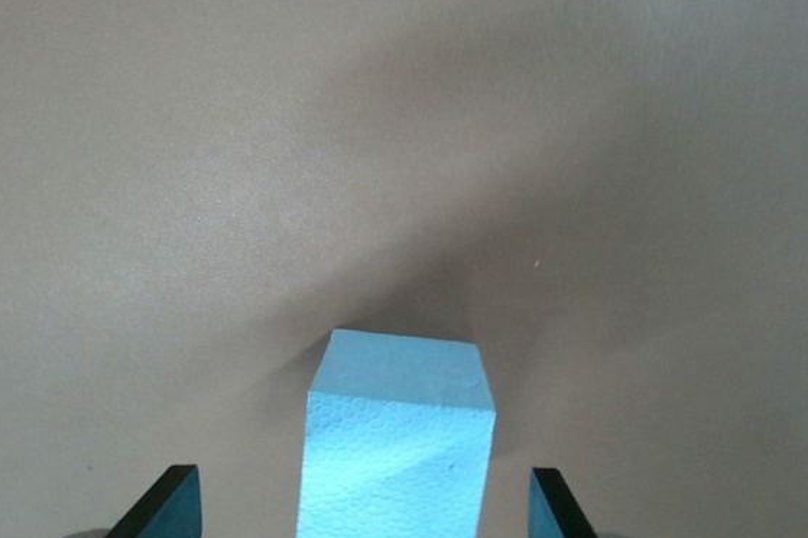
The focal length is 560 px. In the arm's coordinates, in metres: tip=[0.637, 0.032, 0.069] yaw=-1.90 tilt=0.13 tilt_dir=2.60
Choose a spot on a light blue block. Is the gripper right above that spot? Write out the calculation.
Light blue block: pixel (398, 467)
Where the gripper would land: (368, 470)
Offset right in the image ≈ 0.010 m
Offset up in the image ≈ 0.000 m
Image right, in the arm's axes = (cos(yaw), sin(yaw)) = (cos(-1.90), sin(-1.90)) = (-0.323, -0.946)
Image up, in the arm's axes = (-sin(yaw), cos(yaw)) = (0.946, -0.323)
Move = offset right × image right + offset up × image up = 0.010 × (-0.323, -0.946) + 0.000 × (0.946, -0.323) = (-0.003, -0.009) m
Target = tip + move = (0.637, 0.032) + (-0.003, -0.009) = (0.634, 0.023) m
Distance to move = √((-0.003)² + (-0.009)²) = 0.009 m
Lined up (within 0.02 m)? 0.009 < 0.02, so yes
